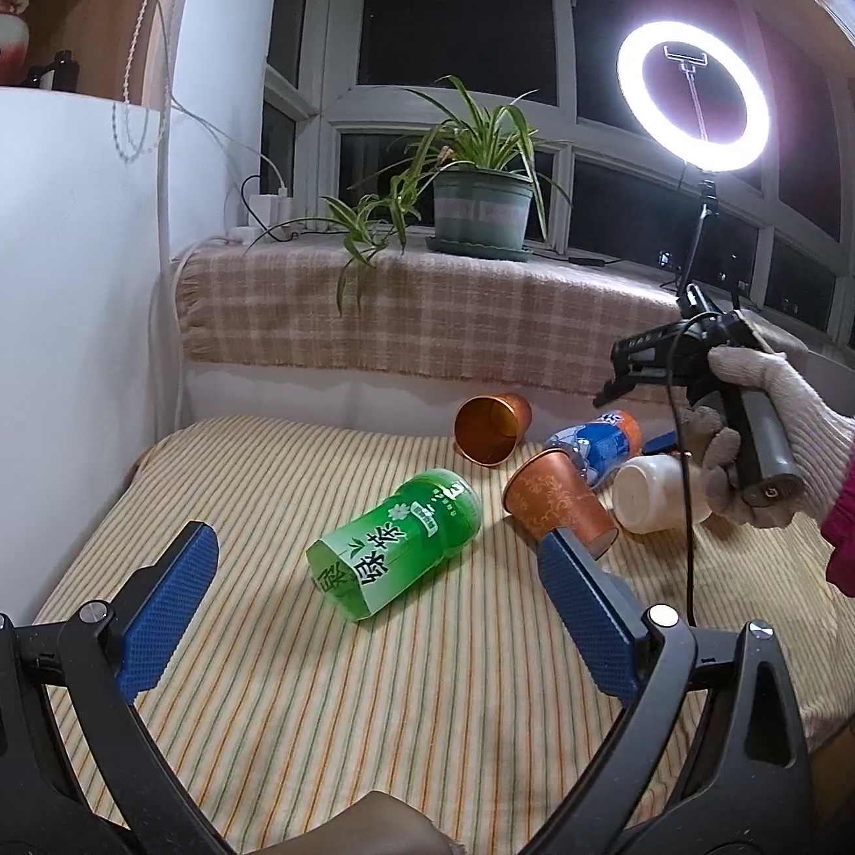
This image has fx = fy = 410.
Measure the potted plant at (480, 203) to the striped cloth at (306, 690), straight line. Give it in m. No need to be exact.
0.52 m
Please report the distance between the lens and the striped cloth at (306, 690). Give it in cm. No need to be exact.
19 cm
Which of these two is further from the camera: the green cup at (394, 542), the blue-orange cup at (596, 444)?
the blue-orange cup
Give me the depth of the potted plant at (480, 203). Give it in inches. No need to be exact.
17 in
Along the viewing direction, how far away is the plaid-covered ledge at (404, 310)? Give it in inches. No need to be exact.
16 in
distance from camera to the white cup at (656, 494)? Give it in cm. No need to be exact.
27 cm
